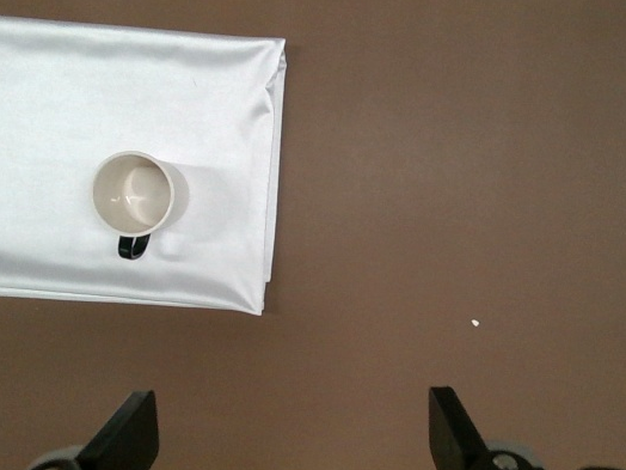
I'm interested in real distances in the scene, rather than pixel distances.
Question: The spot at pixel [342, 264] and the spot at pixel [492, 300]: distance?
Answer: 0.206 m

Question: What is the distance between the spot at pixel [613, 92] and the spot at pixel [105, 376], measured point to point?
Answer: 0.766 m

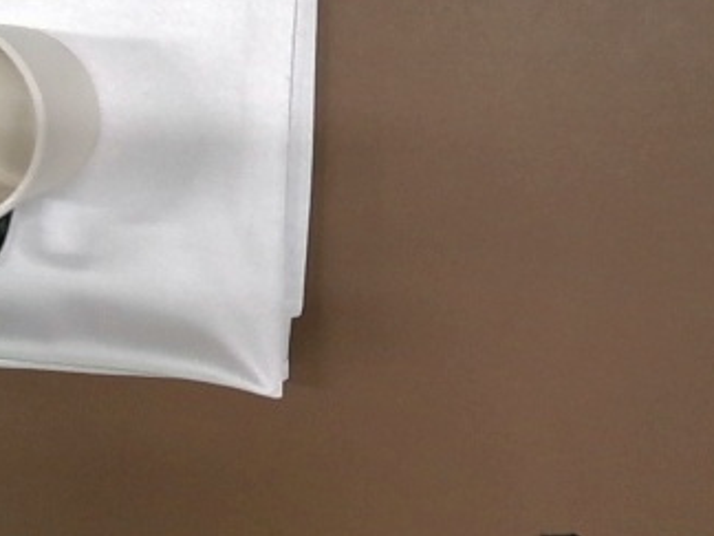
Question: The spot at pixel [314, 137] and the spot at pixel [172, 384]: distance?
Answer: 0.161 m

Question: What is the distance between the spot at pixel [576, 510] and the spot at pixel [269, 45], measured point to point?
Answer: 0.307 m

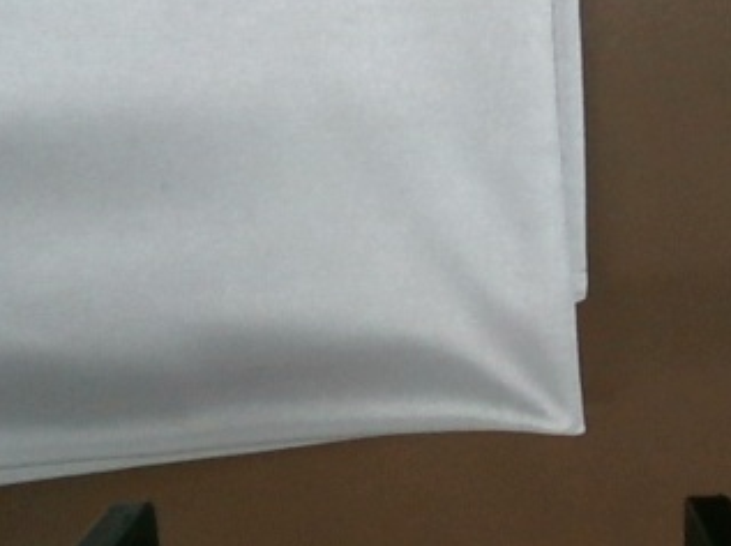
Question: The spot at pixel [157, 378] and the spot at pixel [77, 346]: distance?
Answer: 0.026 m

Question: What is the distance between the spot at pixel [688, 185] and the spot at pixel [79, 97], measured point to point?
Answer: 0.198 m

